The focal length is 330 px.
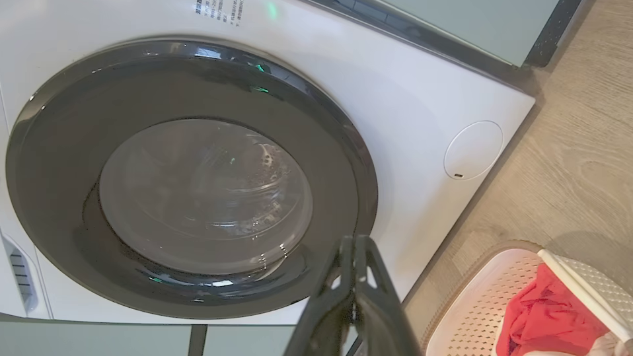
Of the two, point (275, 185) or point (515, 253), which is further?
point (275, 185)

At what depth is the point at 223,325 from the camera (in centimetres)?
68.1

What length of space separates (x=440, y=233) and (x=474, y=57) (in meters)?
0.338

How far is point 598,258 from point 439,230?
27.1 cm

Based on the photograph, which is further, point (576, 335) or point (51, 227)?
point (51, 227)

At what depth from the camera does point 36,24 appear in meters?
0.364

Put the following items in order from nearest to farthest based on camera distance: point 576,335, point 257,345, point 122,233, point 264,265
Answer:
point 576,335, point 122,233, point 264,265, point 257,345

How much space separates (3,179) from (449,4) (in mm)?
618

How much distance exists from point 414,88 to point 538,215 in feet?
0.945

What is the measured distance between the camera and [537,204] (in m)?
0.488

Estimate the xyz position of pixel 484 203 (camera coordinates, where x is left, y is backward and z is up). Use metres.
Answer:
(-0.322, -0.593, -0.049)

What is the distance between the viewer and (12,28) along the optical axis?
364 mm

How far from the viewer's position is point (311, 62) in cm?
41.8

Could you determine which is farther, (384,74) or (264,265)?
(264,265)

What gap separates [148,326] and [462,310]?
574 millimetres

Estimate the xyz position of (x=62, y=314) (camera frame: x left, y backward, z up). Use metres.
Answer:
(0.439, -0.587, -0.236)

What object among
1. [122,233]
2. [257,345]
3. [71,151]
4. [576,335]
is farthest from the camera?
[257,345]

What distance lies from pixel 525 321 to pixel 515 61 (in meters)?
0.379

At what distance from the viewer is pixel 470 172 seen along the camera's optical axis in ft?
1.816

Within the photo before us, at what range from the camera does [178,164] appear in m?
0.482

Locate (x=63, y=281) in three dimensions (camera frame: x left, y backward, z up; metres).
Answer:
(0.403, -0.546, -0.166)

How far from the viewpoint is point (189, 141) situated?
46.1 cm

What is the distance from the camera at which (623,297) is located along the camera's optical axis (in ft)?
1.015
